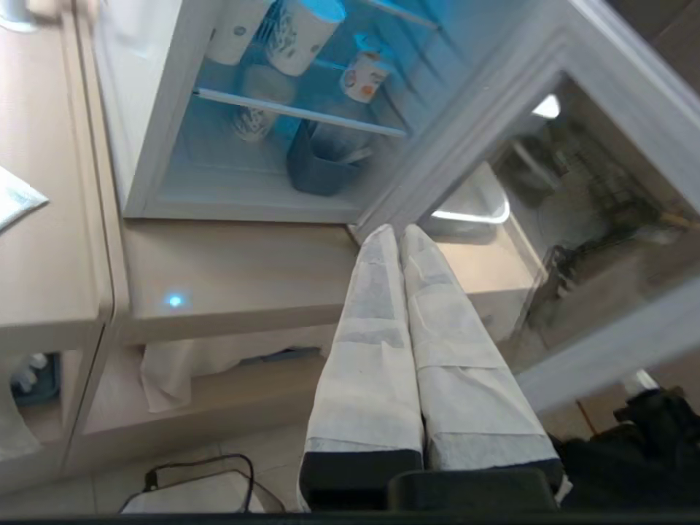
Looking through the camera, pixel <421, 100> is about 64.9 cm away.
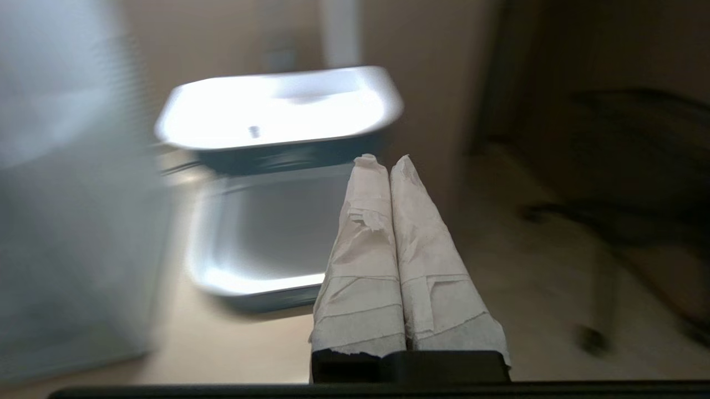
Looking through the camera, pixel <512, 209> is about 200.1 cm away.
